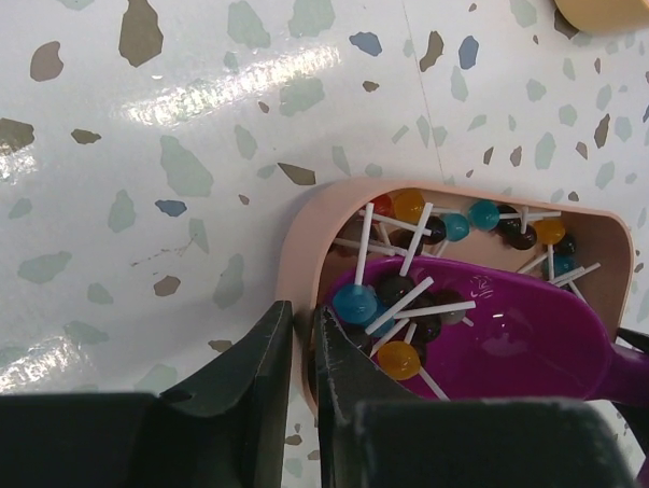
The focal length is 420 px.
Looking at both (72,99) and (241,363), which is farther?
(72,99)

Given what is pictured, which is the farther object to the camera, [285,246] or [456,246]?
[456,246]

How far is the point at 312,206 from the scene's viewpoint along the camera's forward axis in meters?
0.167

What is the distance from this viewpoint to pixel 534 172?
0.237 meters

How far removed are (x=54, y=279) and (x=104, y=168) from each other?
0.044 metres

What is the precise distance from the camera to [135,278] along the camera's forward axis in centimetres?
16.3

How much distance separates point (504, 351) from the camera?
0.630ft

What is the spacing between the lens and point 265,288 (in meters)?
0.185

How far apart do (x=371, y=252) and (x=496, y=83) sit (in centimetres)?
11.6

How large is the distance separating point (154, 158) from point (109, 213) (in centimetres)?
2.6

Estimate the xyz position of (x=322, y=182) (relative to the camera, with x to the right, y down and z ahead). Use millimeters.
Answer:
(-1, -27, 187)

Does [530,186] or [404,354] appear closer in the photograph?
[404,354]

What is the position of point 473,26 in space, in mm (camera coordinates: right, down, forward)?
(73, -106, 202)

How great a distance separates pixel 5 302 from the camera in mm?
147

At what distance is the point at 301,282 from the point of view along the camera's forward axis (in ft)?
0.484

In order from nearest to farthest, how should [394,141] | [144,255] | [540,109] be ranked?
[144,255] → [394,141] → [540,109]

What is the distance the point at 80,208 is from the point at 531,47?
0.228 meters

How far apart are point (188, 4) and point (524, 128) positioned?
0.179m

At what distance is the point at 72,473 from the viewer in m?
0.030

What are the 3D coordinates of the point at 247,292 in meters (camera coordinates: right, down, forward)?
(-0.034, 0.021, 0.183)

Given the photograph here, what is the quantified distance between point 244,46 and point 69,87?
0.064 meters

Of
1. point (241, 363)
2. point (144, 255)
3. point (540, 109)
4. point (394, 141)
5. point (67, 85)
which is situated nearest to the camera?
point (241, 363)

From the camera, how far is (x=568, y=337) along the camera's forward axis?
178 millimetres
